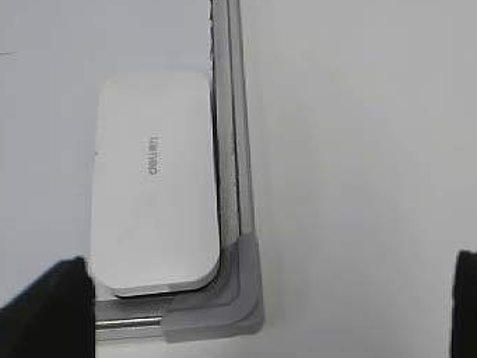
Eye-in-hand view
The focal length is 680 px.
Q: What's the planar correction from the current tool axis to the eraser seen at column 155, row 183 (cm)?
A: Move the gripper 5 centimeters to the left and 8 centimeters down.
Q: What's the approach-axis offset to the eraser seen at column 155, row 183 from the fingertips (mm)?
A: About 204 millimeters along the axis.
